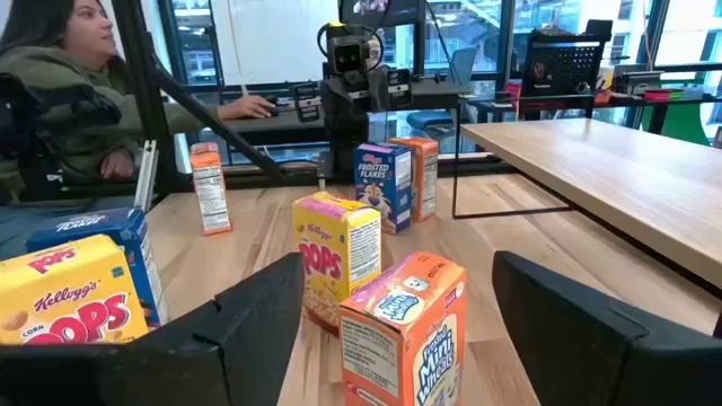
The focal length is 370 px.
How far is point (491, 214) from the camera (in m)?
0.590
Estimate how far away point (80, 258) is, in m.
0.242
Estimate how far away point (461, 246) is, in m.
0.498
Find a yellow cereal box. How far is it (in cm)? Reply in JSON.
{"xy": [336, 223], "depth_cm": 29.6}
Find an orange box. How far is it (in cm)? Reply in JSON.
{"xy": [209, 181], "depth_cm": 52.3}
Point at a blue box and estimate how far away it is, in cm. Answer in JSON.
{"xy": [381, 159], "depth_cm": 49.9}
